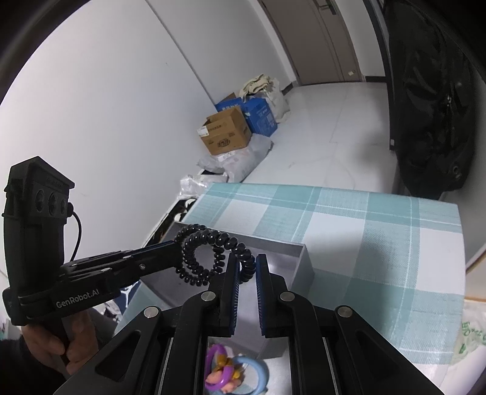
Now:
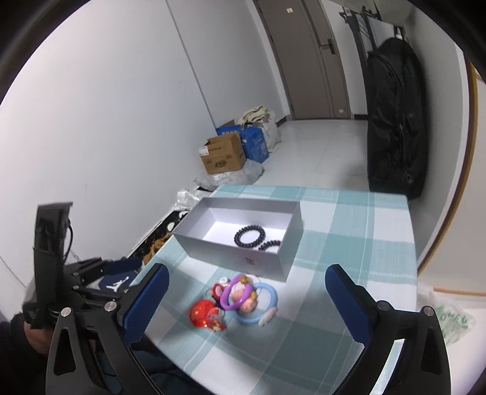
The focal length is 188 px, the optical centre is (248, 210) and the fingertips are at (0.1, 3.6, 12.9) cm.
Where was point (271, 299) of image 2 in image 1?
[259, 381]
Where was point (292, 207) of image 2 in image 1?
[298, 251]
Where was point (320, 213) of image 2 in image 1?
[340, 237]
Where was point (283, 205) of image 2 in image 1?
[286, 248]
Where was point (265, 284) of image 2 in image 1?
[252, 360]
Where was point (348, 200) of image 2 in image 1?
[381, 213]
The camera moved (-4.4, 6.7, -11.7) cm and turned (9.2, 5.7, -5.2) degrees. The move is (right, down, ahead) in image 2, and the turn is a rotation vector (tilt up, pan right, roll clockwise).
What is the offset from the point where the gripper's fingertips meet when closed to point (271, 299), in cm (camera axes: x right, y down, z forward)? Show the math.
In image 1: (259, 381)
Lens distortion: too large to triangulate
Depth: about 20.9 cm
Right of the camera: about 2.8 cm
Down from the camera: about 10.8 cm
From the fingertips = (right, down, depth) - fingertips = (2.8, 10.8, 20.9) - (0.1, 3.6, 12.9) = (2.7, 7.2, 8.0) cm
Between the fingers? no
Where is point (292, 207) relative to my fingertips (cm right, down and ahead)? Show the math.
In image 1: (298, 251)
Lens distortion: small
Corrected for the turn = (298, 251) rotated by (-9.2, -5.7, 5.2) degrees = (275, 287)
Shift in y = 287 - 207 = 80 px
Pixels from centre = 287 - 210 = 77 px
Depth = (focal length * move down - pixels from centre * move ahead) / shift = (188 * 6.7 - 77 * (-11.7)) / 80 = (1259.6 - (-900.9)) / 80 = 2160.5 / 80 = 27.0 cm
Right of the camera: about 6.6 cm
Down from the camera: about -0.4 cm
From the fingertips = (right, down, depth) - fingertips = (6.6, -0.4, 27.0) - (0.1, 3.6, 12.9) = (6.5, -4.0, 14.1) cm
Between the fingers? no
